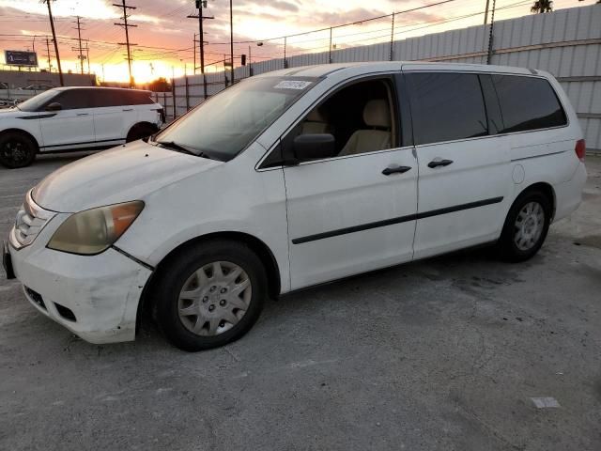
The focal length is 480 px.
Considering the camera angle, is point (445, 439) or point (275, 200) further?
point (275, 200)

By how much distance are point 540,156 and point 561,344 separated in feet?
5.97

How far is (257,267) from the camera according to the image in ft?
9.69

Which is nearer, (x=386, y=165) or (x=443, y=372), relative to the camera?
(x=443, y=372)

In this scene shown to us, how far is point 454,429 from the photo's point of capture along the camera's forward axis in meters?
2.28

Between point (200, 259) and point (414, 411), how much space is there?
55.1 inches

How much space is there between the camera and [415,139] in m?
3.46

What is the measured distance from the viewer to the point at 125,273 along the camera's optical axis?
8.32 ft

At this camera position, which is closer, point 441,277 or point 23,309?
point 23,309

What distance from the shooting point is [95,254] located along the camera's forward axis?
252 centimetres

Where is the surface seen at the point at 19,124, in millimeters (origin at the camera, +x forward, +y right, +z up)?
(9992, -5877, 2110)

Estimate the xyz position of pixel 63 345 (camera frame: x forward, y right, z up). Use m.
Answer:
(2.98, -1.48, -0.75)

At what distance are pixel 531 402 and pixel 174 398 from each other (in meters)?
1.86

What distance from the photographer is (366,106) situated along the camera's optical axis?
3643 mm

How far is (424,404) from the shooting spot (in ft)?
8.07

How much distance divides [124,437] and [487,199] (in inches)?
122

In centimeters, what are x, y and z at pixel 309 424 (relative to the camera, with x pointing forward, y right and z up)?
(231, 4, -96)

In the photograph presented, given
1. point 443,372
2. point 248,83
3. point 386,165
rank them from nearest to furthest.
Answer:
point 443,372 → point 386,165 → point 248,83

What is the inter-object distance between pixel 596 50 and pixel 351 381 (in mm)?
10943

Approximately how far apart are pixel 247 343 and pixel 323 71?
6.30 feet

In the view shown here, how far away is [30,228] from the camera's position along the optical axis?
9.02 ft

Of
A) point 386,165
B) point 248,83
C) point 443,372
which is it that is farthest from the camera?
point 248,83

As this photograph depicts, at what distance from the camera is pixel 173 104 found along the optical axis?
31.6 metres
